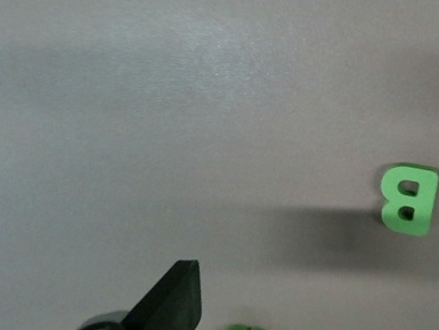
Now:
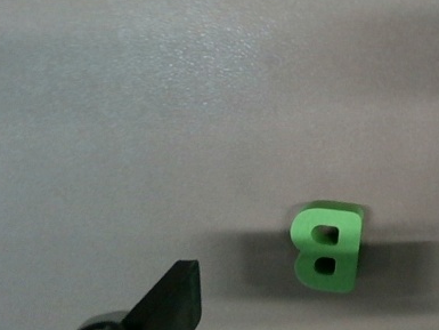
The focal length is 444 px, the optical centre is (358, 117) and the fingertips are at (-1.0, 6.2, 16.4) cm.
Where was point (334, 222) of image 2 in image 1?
[416, 178]
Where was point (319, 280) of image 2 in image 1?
[401, 224]
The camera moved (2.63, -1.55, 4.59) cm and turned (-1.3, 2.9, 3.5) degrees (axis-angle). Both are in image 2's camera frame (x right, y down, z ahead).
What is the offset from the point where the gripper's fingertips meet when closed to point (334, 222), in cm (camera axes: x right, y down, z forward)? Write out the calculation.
Match in image 1: (416, 178)
Lens distortion: small
Without the rotation = (416, 178) rotated by (1.3, -2.9, -3.5) degrees = (396, 165)
Shift in x = 396 - 334 = 62 px
Pixels from centre = 396 - 358 = 38 px
Depth = (focal length × move right - pixels from centre × move ahead) / shift = (444 × 2.63 - 38 × 4.59) / 62 = (1167.72 - 174.42) / 62 = 993.3 / 62 = 16.0 cm
Right of the camera = (x - centre x) × depth / focal length = (334 - 358) × 16.0 / 444 = -0.9 cm
Down from the camera = (y - centre y) × depth / focal length = (222 - 117) × 16.0 / 444 = 3.8 cm
From the fingertips = (right, down, depth) - fingertips = (-0.9, 3.8, 16.0) - (-1.0, 6.2, 16.4) = (0.1, -2.4, -0.4) cm
If I closed now, would that point be between the fingertips? no
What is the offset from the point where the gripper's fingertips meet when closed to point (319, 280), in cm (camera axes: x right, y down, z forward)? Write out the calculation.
Match in image 1: (401, 224)
Lens distortion: small
Without the rotation = (401, 224) rotated by (1.3, -2.9, -3.5) degrees = (384, 211)
Shift in y = 211 - 280 = -69 px
Pixels from centre = 211 - 117 = 94 px
Depth = (focal length × move down - pixels from centre × move ahead) / shift = (444 × (-1.55) - 94 × 4.59) / (-69) = (-688.2 - 431.46) / (-69) = -1119.66 / (-69) = 16.2 cm
Right of the camera = (x - centre x) × depth / focal length = (319 - 358) × 16.2 / 444 = -1.4 cm
Down from the camera = (y - centre y) × depth / focal length = (280 - 117) × 16.2 / 444 = 5.9 cm
From the fingertips = (right, down, depth) - fingertips = (-1.4, 5.9, 16.2) - (-1.0, 6.2, 16.4) = (-0.4, -0.3, -0.2) cm
If I closed now, would that point be between the fingertips? yes
